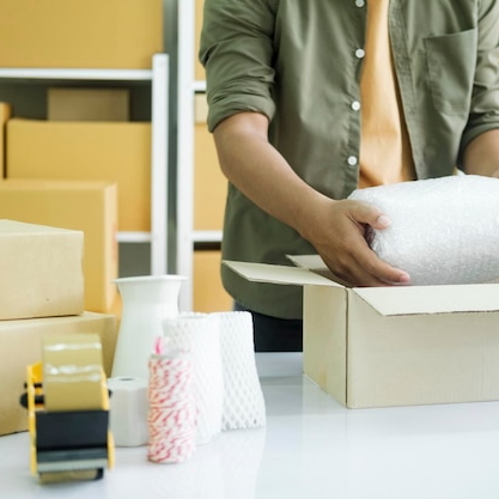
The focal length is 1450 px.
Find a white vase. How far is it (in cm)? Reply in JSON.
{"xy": [142, 320], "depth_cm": 167.7}
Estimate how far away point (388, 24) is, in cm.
233.1
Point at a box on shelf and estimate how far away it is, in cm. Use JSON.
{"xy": [49, 212], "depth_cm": 314.0}
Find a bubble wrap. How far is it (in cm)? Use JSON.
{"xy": [467, 227], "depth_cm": 185.2}
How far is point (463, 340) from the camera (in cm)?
176.6
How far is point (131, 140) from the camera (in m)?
3.42
